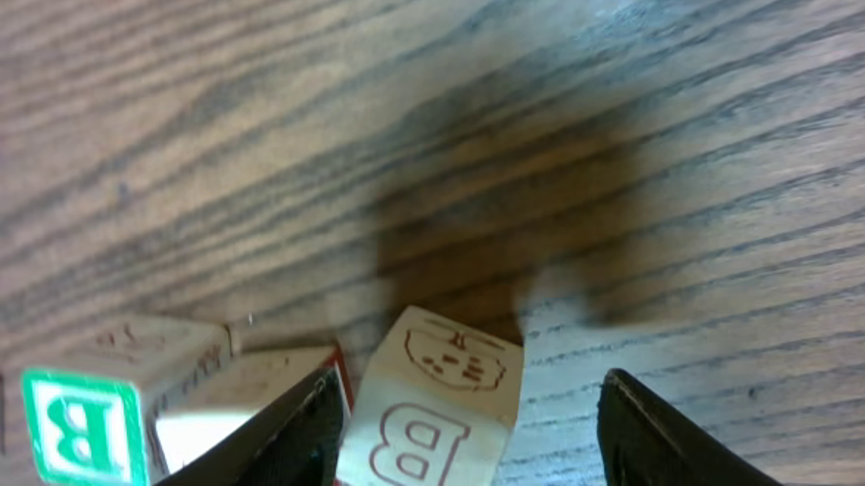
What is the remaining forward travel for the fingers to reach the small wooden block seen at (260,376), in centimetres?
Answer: 1.8 cm from the fingertips.
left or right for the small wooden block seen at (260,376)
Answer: Left, as far as I can tell.
